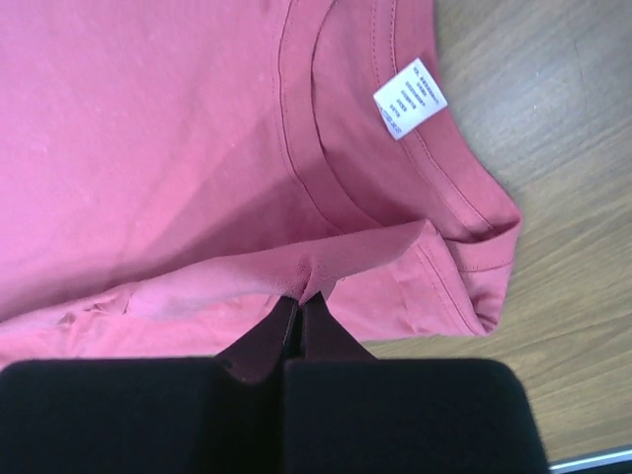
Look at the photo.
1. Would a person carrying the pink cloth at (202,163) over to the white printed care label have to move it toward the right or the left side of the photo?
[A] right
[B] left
[A] right
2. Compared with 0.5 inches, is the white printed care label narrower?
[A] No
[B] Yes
[A] No
